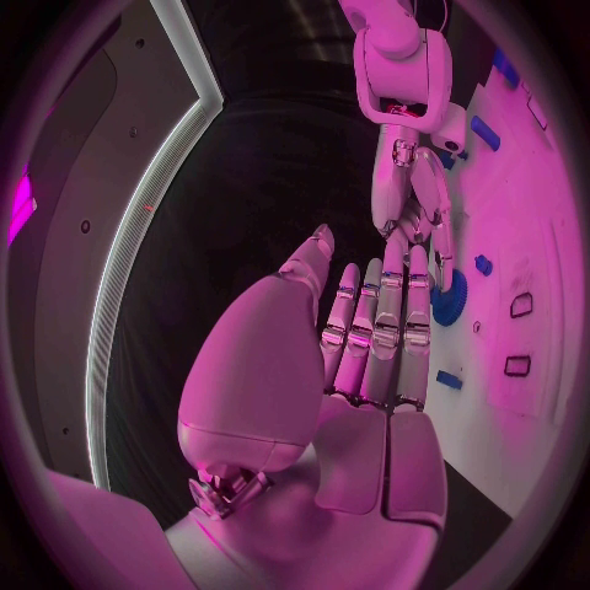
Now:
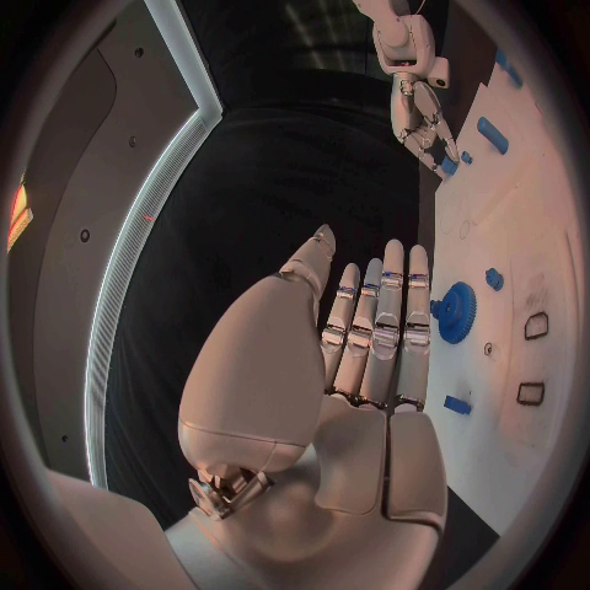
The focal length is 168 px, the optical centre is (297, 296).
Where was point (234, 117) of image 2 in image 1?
[234, 107]
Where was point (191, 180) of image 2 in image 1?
[191, 170]
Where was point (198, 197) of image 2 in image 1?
[198, 187]
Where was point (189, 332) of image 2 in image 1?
[190, 321]
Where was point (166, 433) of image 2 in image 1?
[167, 421]
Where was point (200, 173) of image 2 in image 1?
[201, 164]
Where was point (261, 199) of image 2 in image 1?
[261, 190]
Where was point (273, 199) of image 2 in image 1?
[274, 190]
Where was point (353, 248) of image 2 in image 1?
[352, 239]
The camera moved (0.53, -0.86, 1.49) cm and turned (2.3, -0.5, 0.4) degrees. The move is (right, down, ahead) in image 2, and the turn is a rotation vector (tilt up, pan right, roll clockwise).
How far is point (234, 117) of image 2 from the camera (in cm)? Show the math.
In image 1: (234, 107)
Lens distortion: too large to triangulate
Estimated depth ≈ 104.6 cm
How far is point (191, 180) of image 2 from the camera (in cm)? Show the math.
In image 1: (191, 170)
Lens distortion: too large to triangulate
Estimated depth ≈ 93.7 cm
